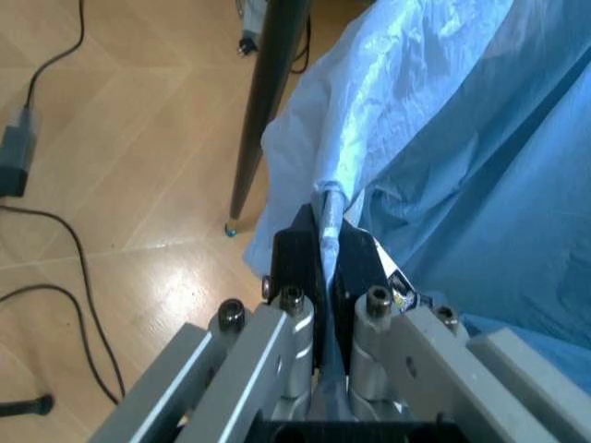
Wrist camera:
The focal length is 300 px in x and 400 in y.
[request] Camera-to-spot at (367, 257) range?
[1] 5.6 centimetres
[2] 10.9 centimetres
[reply] [2]
[request] Give me the range from the camera to the spot at (203, 226).
[1] 80.1 centimetres
[2] 175.0 centimetres
[reply] [1]
[request] Looking at this photo, what's the depth of the spot at (150, 55)?
[1] 48.3 centimetres
[2] 85.1 centimetres
[reply] [2]
